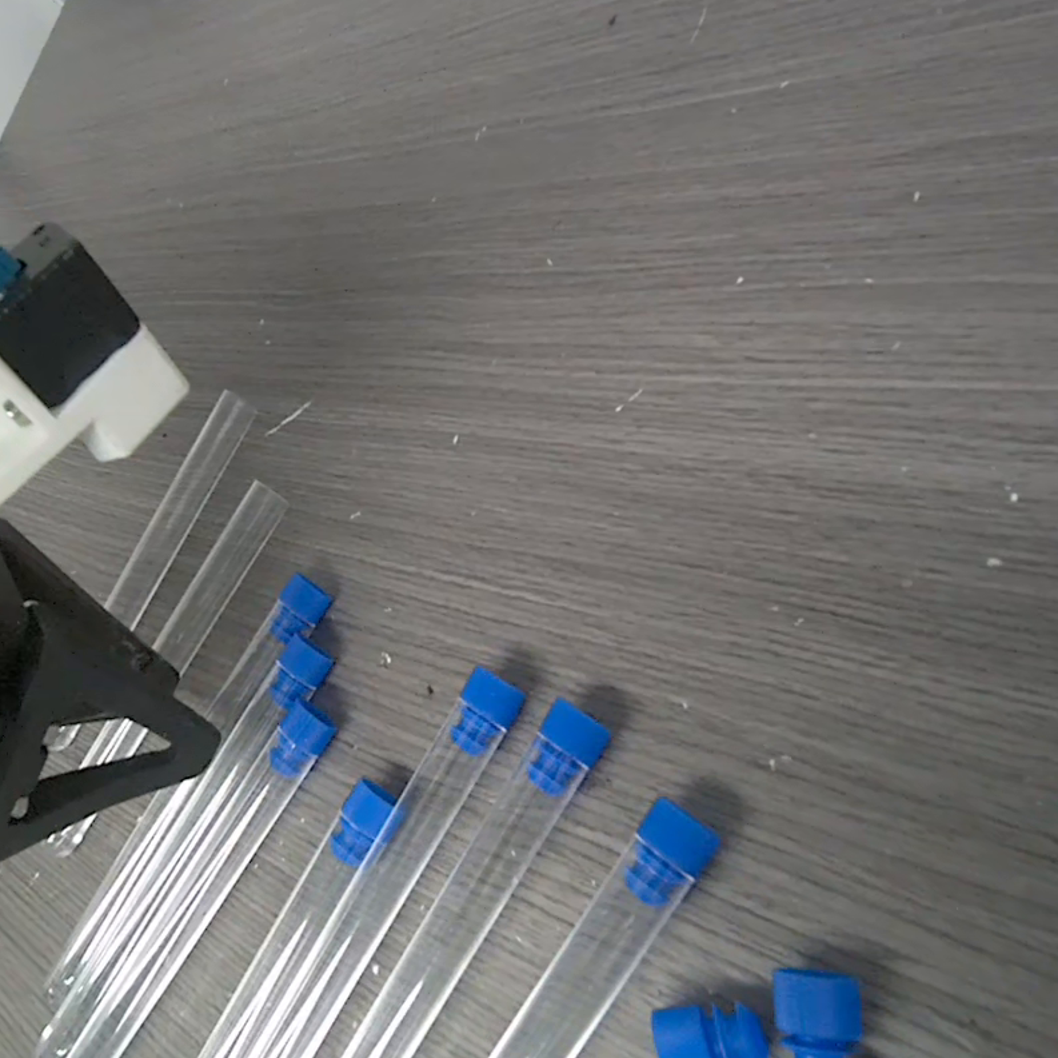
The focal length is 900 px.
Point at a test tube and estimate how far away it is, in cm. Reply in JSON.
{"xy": [379, 1053], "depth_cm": 24.1}
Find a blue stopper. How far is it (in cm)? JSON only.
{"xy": [707, 1042], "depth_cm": 18.2}
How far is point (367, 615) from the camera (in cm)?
29.8
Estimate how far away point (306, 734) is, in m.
0.285
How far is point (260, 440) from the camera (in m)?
0.366
